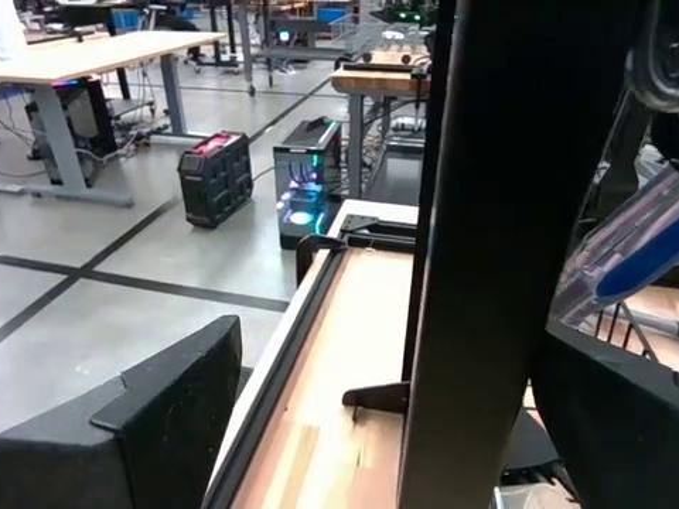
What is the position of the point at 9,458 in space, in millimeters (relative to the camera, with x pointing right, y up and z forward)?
(-30, -19, 41)

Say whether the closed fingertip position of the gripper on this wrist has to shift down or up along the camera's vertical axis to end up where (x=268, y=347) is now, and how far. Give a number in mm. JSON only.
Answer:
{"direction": "down", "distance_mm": 93}

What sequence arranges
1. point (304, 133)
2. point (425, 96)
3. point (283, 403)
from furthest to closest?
point (304, 133) → point (425, 96) → point (283, 403)

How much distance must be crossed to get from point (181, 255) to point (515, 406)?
7.581 ft

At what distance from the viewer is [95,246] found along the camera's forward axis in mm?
2334

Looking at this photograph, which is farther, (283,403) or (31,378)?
(31,378)

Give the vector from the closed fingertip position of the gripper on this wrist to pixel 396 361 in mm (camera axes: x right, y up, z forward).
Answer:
(58, -108, 440)

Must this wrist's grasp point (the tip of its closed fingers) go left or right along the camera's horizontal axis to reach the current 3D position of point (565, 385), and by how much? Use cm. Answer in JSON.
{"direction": "right", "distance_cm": 3.2}

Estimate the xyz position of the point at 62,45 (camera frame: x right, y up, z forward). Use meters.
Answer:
(-1.766, 1.332, 2.926)

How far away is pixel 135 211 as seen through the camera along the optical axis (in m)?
2.66

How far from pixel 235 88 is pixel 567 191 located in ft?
17.59

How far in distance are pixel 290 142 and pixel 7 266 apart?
4.840 ft

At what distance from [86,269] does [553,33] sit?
2.42m

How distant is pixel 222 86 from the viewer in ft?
16.47

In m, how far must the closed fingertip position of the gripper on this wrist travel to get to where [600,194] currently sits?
0.51

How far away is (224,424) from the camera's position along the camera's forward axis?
95 millimetres

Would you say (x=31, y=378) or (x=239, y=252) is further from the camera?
(x=239, y=252)

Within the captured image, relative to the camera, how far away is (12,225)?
2528 mm

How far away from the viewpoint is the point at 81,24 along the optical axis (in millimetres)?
3574

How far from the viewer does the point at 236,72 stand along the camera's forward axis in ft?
17.89

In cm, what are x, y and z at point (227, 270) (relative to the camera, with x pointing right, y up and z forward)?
(-52.1, -7.6, 213.2)

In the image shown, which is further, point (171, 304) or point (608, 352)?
point (171, 304)

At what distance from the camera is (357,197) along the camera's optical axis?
218.8 cm

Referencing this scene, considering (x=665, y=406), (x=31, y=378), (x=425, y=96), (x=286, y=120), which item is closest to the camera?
(x=665, y=406)

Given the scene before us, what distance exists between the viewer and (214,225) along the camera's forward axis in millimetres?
2484

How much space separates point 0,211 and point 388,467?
3.06 metres

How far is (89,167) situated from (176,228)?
38.93 inches
